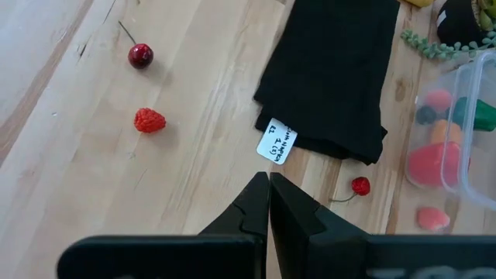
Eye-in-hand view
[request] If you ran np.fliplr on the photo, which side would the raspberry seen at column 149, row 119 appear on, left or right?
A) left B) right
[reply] B
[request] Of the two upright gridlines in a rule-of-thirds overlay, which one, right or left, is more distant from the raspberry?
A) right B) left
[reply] A
